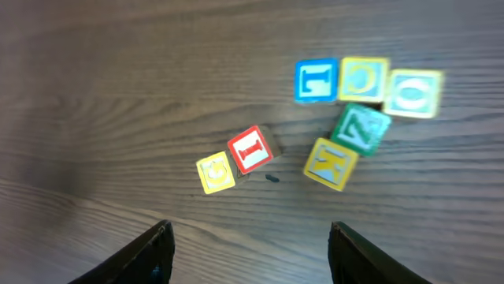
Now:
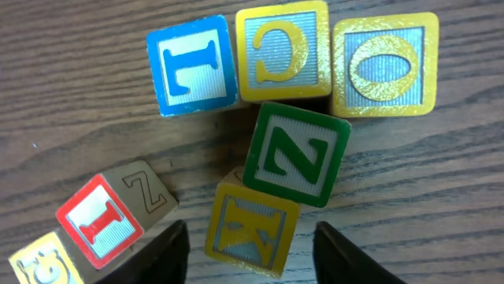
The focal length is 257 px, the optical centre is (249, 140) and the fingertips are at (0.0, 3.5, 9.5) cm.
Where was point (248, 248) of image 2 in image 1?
[327, 173]
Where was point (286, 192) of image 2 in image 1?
[352, 146]
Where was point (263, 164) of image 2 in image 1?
[343, 131]
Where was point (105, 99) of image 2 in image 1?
[251, 89]
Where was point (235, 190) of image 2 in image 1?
[326, 142]
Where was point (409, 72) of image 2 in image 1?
[424, 97]
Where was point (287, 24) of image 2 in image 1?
[367, 67]
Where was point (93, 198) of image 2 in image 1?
[249, 137]
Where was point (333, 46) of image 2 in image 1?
[388, 80]
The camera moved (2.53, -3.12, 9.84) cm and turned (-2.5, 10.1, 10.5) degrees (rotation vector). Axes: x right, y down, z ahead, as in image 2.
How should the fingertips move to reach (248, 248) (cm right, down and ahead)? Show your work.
Same point in image 1: (327, 173)
Lens distortion: small
With the camera's turn undone = (327, 173) rotated by (2.5, -10.1, -10.5) degrees = (283, 151)
Shift in y = 151 - 248 = -97 px
Pixels from centre = 151 - 140 = 11 px
Depth = (focal length · move down - pixels from centre · move ahead) / shift = (257 · (-3.12) - 11 · 9.84) / (-97) = (-801.84 - 108.24) / (-97) = -910.08 / (-97) = 9.4 cm
Right of the camera = (x - centre x) · depth / focal length = (248 - 249) · 9.4 / 257 = 0.0 cm
Down from the camera = (y - centre y) · depth / focal length = (248 - 140) · 9.4 / 257 = 4.0 cm
From the fingertips = (right, down, depth) - fingertips = (0.0, 4.0, 9.4) - (0.0, 3.5, 9.5) = (0.0, 0.5, -0.1) cm
Between the fingers? yes
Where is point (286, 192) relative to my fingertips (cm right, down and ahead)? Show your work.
Same point in image 1: (352, 146)
Lens distortion: small
With the camera's turn undone = (352, 146) rotated by (2.5, -10.1, -10.5) degrees = (301, 121)
Shift in y = 121 - 192 = -71 px
Pixels from centre = 121 - 140 = -19 px
Depth = (focal length · move down - pixels from centre · move ahead) / shift = (257 · (-3.12) - (-19) · 9.84) / (-71) = (-801.84 - (-186.96)) / (-71) = -614.88 / (-71) = 8.7 cm
Right of the camera = (x - centre x) · depth / focal length = (286 - 249) · 8.7 / 257 = 1.3 cm
Down from the camera = (y - centre y) · depth / focal length = (192 - 140) · 8.7 / 257 = 1.8 cm
From the fingertips = (right, down, depth) - fingertips = (1.3, 1.8, 8.7) - (0.0, 3.5, 9.5) = (1.3, -1.7, -0.8) cm
Between the fingers? no
